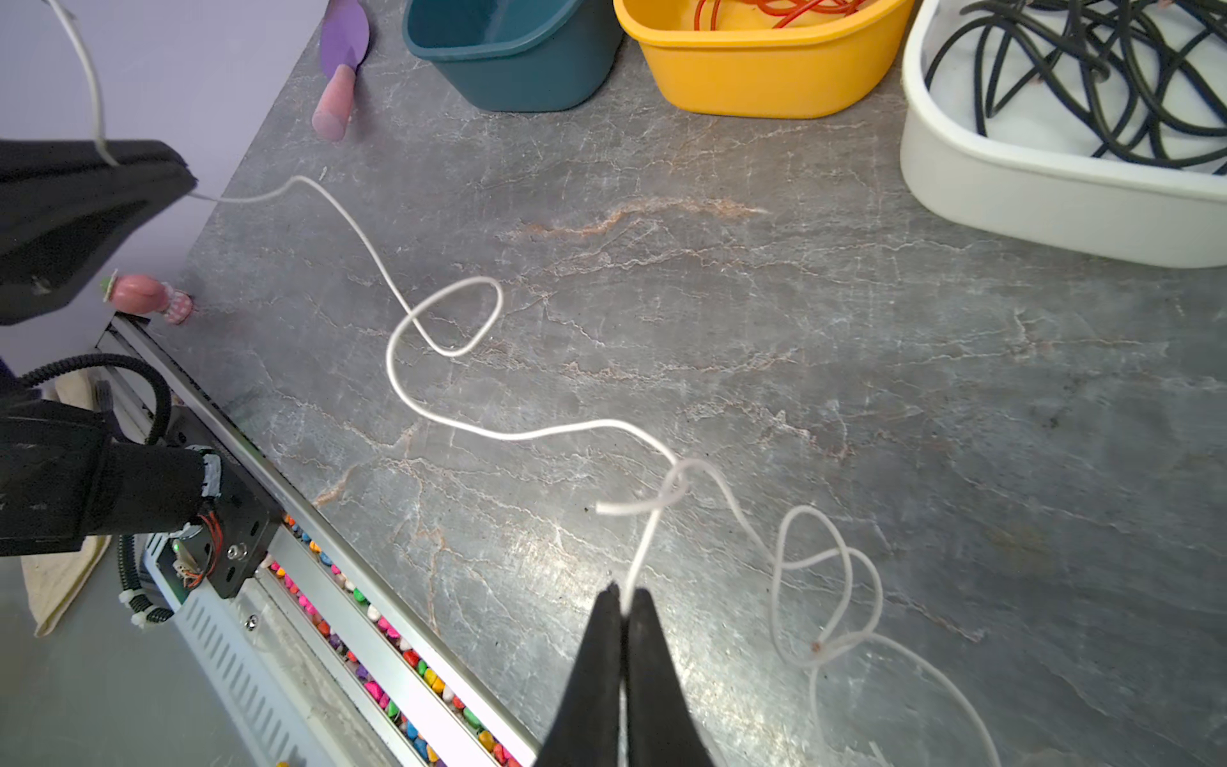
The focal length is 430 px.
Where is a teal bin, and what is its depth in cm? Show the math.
Pixel: (521, 54)
Opposite edges: (416, 55), (614, 55)
Size in pixels = 614 - 416 = 198 px
Real size: about 13.9 cm
Distance from the camera = focal length * real size / size in pixels = 430 * 13.9 / 198 = 30.2 cm
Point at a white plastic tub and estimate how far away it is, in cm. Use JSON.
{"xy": [1114, 209], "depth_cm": 15.5}
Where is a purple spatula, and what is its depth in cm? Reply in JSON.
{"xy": [347, 30], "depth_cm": 47.1}
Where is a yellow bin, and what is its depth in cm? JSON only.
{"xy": [748, 70], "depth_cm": 22.8}
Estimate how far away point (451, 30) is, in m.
0.351
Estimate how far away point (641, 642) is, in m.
0.075
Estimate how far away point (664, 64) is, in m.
0.249
